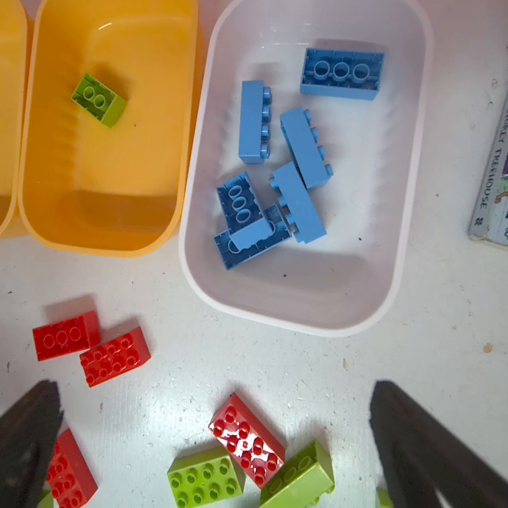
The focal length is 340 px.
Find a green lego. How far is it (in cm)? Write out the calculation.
Pixel: (205, 475)
Edge pixels: (170, 486), (240, 468)
Apparent size = sqrt((240 - 170)^2 + (486 - 468)^2) = 72 px
Physical size ≈ 6.7 cm
Depth = focal length * physical size / apparent size = 340 * 6.7 / 72 = 31.6 cm
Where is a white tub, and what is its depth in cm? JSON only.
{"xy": [321, 287], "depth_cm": 30.1}
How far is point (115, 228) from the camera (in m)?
0.353
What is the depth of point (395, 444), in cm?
8.3
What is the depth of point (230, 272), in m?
0.312
